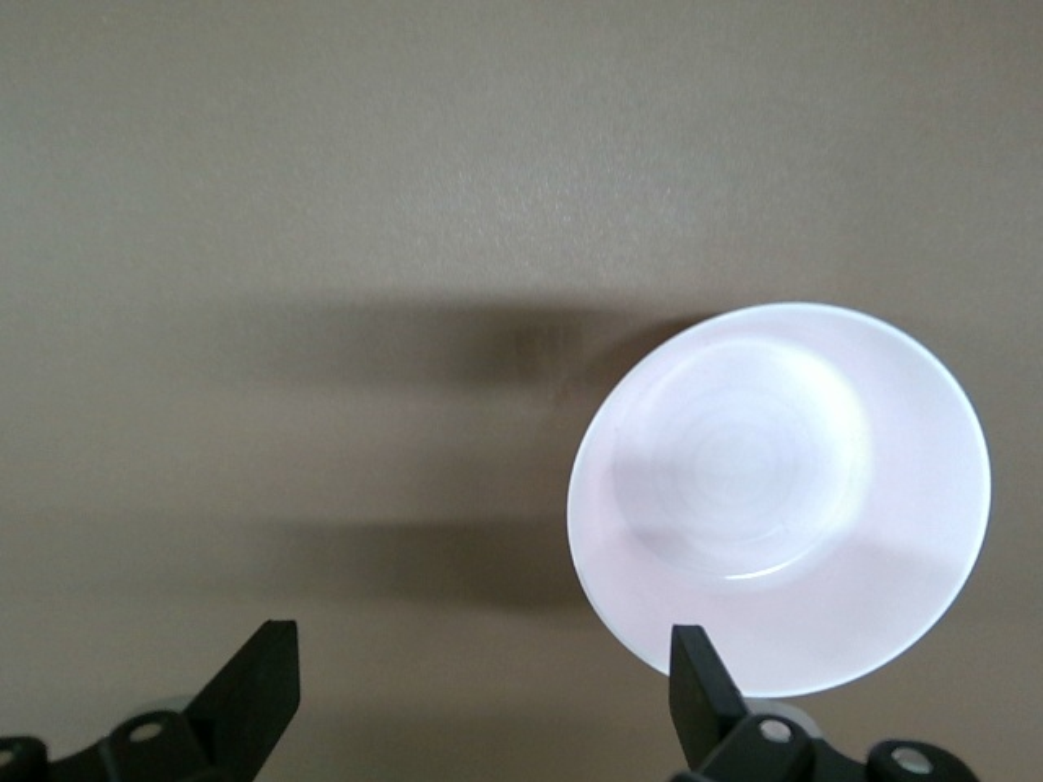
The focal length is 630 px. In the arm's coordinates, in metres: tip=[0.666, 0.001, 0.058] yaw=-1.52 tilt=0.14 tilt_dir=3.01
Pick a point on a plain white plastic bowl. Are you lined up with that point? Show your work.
Plain white plastic bowl: at (779, 489)
Going straight down, the gripper lands at: (502, 530)
Gap right in the image ≈ 0.096 m
Gap up in the image ≈ 0.016 m
Image right, in the arm's axes = (cos(yaw), sin(yaw)) = (cos(-1.52), sin(-1.52)) = (0.051, -0.999)
Image up, in the arm's axes = (-sin(yaw), cos(yaw)) = (0.999, 0.051)
Move = gap right × image right + gap up × image up = 0.096 × (0.051, -0.999) + 0.016 × (0.999, 0.051) = (0.021, -0.095) m
Goal = tip + move = (0.666, 0.001) + (0.021, -0.095) = (0.687, -0.094) m
Length of the move = √(0.021² + (-0.095)²) = 0.097 m
Lined up (within 0.02 m)? 0.097 ≥ 0.02, so no
